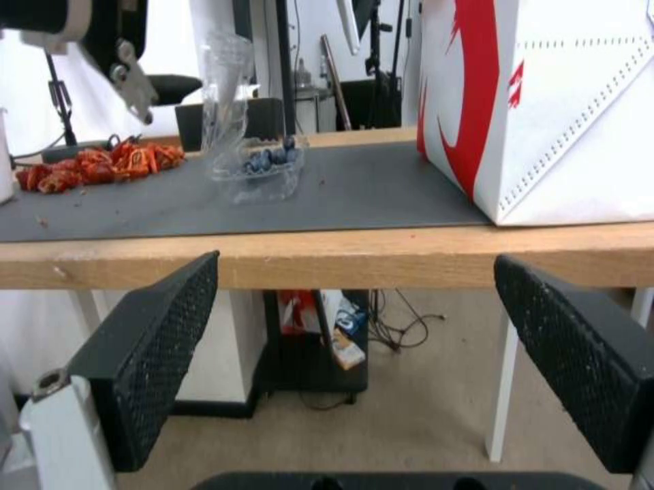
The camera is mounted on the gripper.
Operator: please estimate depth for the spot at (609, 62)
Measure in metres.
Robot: 0.211 m
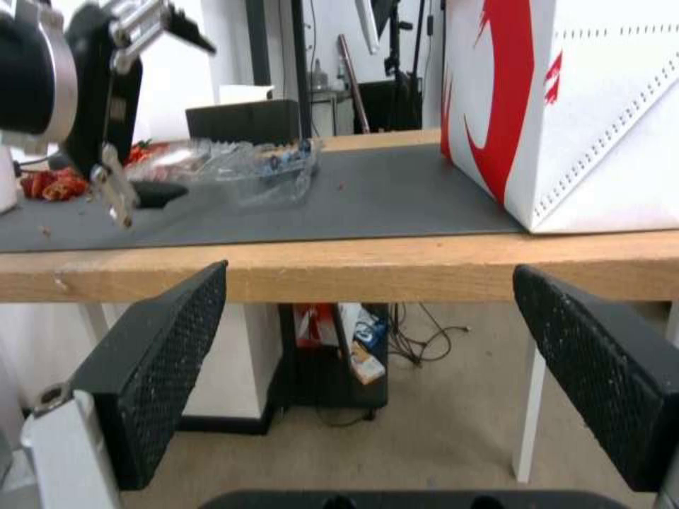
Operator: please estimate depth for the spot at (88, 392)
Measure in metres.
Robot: 0.066 m
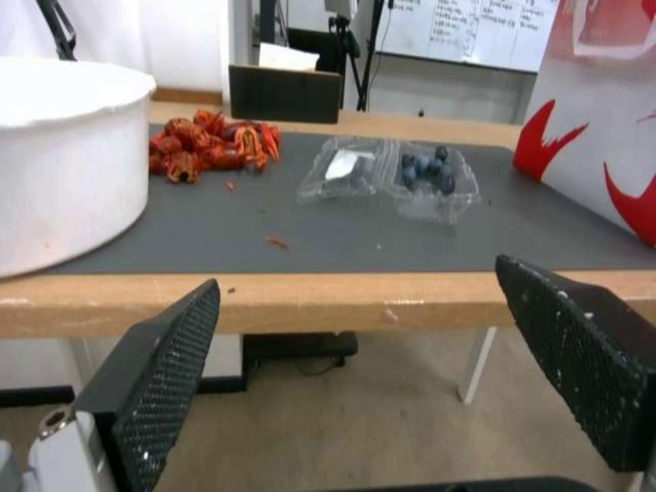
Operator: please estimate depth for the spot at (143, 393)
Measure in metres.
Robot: 0.074 m
